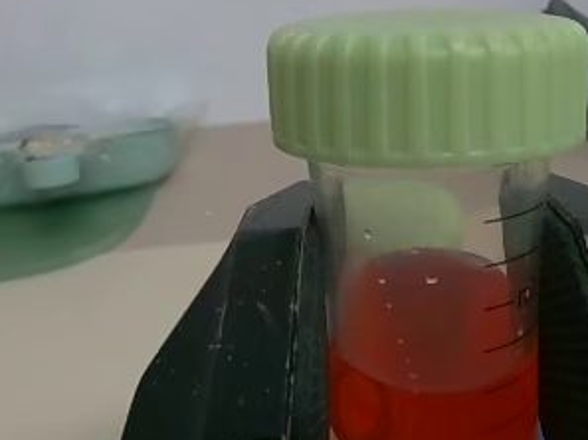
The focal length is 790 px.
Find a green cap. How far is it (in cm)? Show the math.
Position in the image: (394, 90)
Opposite edges: (270, 93), (587, 84)
Span in the image = √((587 - 270)² + (93 - 84)²) = 317 px
Physical span ≈ 3.1 cm
Depth = focal length · physical span / span in the image = 790 · 3.1 / 317 = 7.7 cm
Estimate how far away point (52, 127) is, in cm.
51.9
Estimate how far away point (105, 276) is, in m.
0.374
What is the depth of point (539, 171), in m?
0.081
